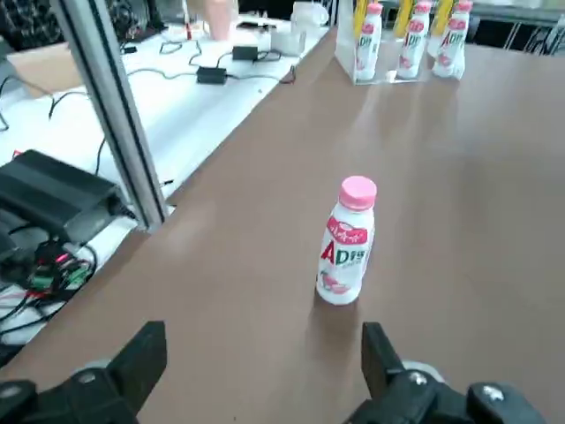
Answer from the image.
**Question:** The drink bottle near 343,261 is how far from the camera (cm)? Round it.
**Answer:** 43

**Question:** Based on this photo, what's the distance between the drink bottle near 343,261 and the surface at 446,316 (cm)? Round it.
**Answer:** 19

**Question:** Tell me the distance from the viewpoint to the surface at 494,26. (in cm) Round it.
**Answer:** 174

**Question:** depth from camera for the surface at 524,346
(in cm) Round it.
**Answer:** 46

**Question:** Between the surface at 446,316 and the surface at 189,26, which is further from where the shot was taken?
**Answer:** surface at 189,26

